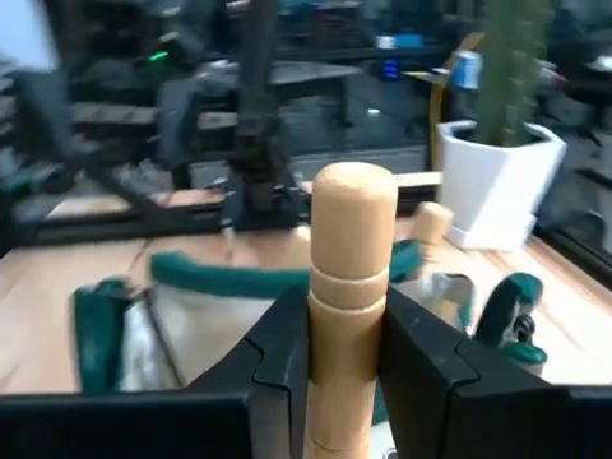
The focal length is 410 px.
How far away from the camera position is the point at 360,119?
3.599 meters

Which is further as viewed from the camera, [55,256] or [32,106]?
[55,256]

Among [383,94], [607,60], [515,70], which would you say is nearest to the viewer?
[515,70]

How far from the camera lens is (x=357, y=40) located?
344.0 cm

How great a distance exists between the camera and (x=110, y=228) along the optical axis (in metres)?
0.591

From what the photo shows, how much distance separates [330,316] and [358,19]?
376.5 cm

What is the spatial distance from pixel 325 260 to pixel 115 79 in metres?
0.269

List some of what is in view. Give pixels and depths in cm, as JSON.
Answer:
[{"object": "wooden tool handle", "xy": [351, 255], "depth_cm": 8.3}]

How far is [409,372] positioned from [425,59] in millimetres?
3803

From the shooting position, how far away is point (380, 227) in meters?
0.081

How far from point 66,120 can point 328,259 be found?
258mm

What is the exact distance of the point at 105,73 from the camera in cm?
28.5

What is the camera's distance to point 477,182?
1.593 feet

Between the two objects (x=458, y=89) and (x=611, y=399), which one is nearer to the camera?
(x=611, y=399)

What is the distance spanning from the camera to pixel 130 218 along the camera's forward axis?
61.4cm

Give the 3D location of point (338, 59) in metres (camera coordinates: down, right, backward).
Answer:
(-1.449, 0.276, -3.496)

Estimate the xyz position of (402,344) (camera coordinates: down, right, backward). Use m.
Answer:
(0.021, 0.018, -0.077)

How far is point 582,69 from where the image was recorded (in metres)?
2.388
